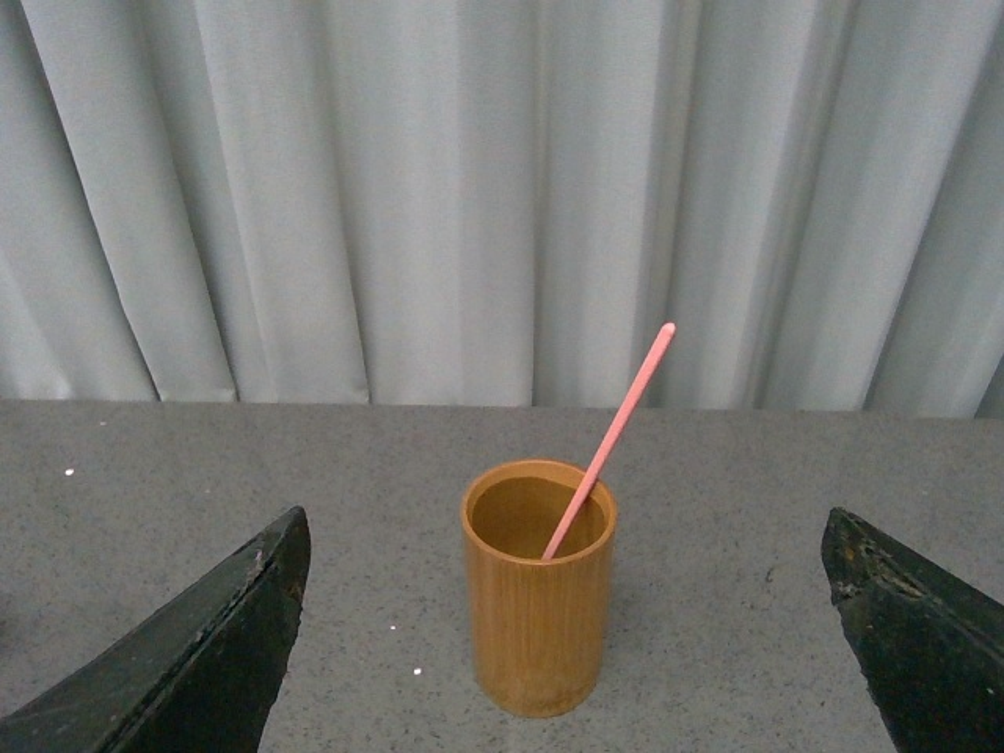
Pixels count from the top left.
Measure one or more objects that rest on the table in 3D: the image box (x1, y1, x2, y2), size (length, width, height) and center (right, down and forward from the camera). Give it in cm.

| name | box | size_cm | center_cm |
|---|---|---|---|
| brown cup | [461, 460, 617, 717] | [7.8, 7.8, 12.7] | [1.9, 12.7, 36.0] |

